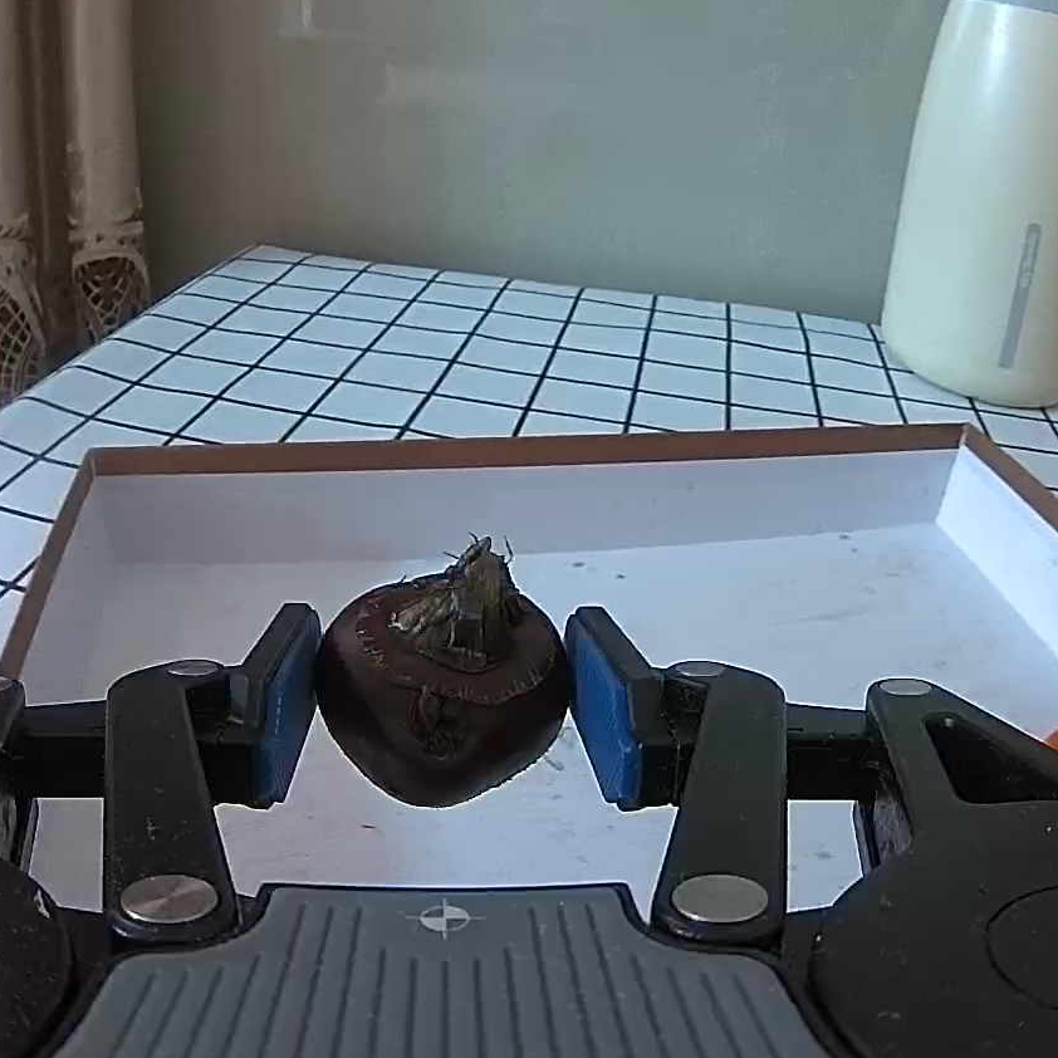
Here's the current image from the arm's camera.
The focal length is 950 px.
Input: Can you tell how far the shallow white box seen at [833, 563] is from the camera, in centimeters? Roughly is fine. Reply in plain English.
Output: The shallow white box seen at [833, 563] is at a depth of 33 cm.
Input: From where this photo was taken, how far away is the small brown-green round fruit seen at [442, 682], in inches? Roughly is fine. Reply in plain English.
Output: From where the picture was taken, the small brown-green round fruit seen at [442, 682] is about 5 in away.
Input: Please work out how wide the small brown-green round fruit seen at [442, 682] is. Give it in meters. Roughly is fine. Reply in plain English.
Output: In reality, the small brown-green round fruit seen at [442, 682] is 0.04 m wide.
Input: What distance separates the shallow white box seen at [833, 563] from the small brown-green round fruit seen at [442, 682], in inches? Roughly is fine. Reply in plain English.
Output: The real-world distance between the shallow white box seen at [833, 563] and the small brown-green round fruit seen at [442, 682] is approximately 10 in.
